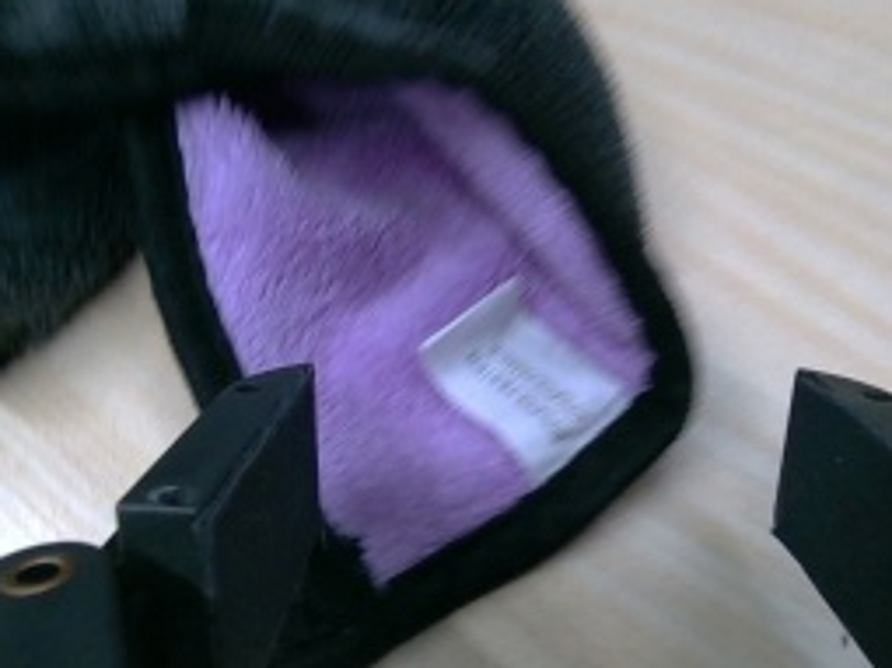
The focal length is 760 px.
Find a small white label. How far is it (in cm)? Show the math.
Position in the image: (508, 372)
Edges: (459, 318), (587, 442)
Apparent span = √((587 − 459)² + (442 − 318)²) = 178 px
Real span ≈ 3.0 cm
Depth = focal length × real span ÷ apparent span = 760 × 3.0 ÷ 178 = 12.8 cm
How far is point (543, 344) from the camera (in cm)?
13.1
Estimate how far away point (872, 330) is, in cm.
12.9
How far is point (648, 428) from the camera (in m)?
0.121
